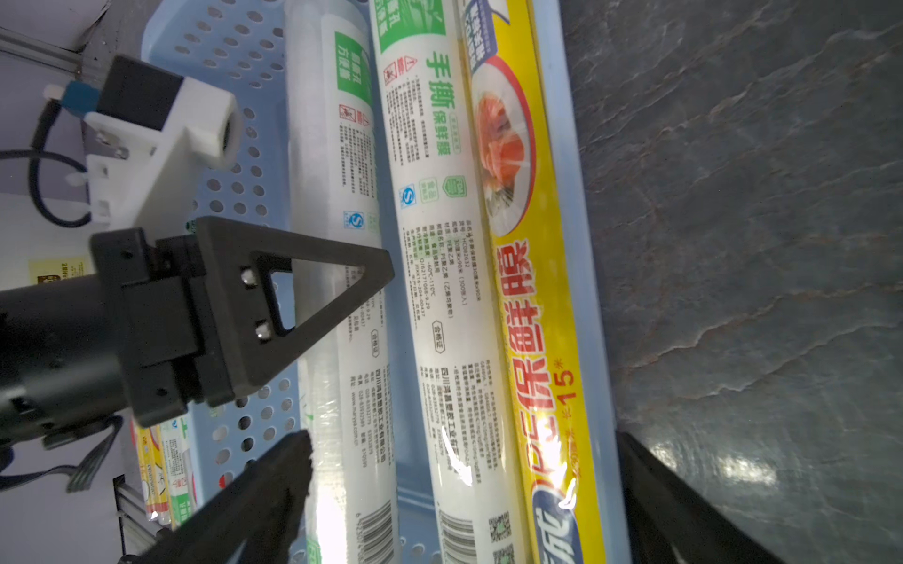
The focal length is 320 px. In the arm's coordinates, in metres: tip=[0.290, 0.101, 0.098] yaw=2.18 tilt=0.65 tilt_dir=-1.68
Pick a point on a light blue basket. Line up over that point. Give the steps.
Light blue basket: at (214, 42)
Where the gripper would land: (511, 394)
Error right in the image ≈ -0.199 m
Error up in the image ≈ 0.185 m
Image right, in the arm's axes = (cos(yaw), sin(yaw)) = (cos(2.18), sin(2.18)) = (-0.572, 0.820)
Image up, in the arm's axes = (-sin(yaw), cos(yaw)) = (-0.820, -0.572)
Move = error right × image right + error up × image up = -0.199 × (-0.572, 0.820) + 0.185 × (-0.820, -0.572) = (-0.038, -0.269) m
New position = tip + move = (0.290, 0.101) + (-0.038, -0.269) = (0.252, -0.168) m
Distance to move = √((-0.038)² + (-0.269)²) = 0.272 m
Lined up to begin with (within 0.02 m)? 0.272 ≥ 0.02, so no
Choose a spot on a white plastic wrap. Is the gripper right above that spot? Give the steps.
White plastic wrap: at (343, 369)
Where the gripper would land: (511, 394)
Error right in the image ≈ -0.073 m
Error up in the image ≈ 0.006 m
Image right, in the arm's axes = (cos(yaw), sin(yaw)) = (cos(2.18), sin(2.18)) = (-0.572, 0.820)
Image up, in the arm's axes = (-sin(yaw), cos(yaw)) = (-0.820, -0.572)
Move = error right × image right + error up × image up = -0.073 × (-0.572, 0.820) + 0.006 × (-0.820, -0.572) = (0.037, -0.063) m
New position = tip + move = (0.290, 0.101) + (0.037, -0.063) = (0.327, 0.038) m
Distance to move = √(0.037² + (-0.063)²) = 0.073 m
Lined up (within 0.02 m)? 0.073 ≥ 0.02, so no
